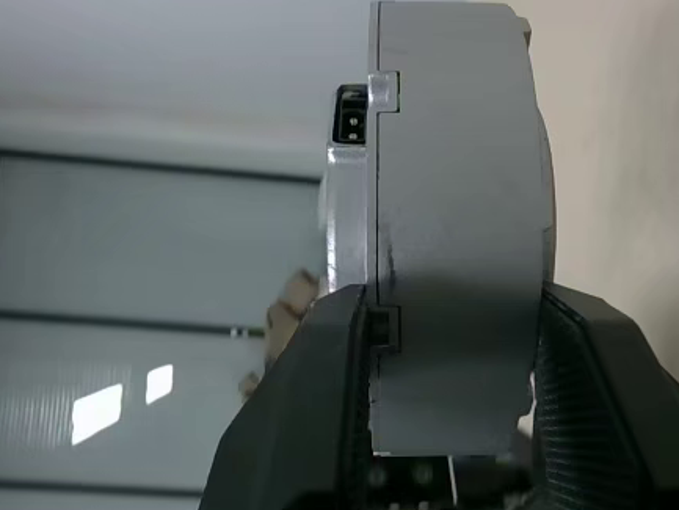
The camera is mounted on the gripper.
### Find the depth of point [501, 242]. Report lengths in inches. Roughly is fine.
3in

### Find the depth of point [380, 77]. Report lengths in inches. Roughly is fine.
4in

### Find the depth of point [295, 367]. Report lengths in inches. Roughly is fine.
3in

### Find the depth of point [513, 203]. Report lengths in inches. Roughly is fine.
4in

### Find the depth of point [466, 223]. Report lengths in inches. Roughly is fine.
3in

### Find the depth of point [342, 308]. Report lengths in inches. Roughly is fine.
3in

### Camera distance of point [399, 327], in inches? Roughly is fine.
4in

### In three-dimensional space, how far apart are point [513, 203] and point [342, 308], in inches? Roughly is fine.
1in

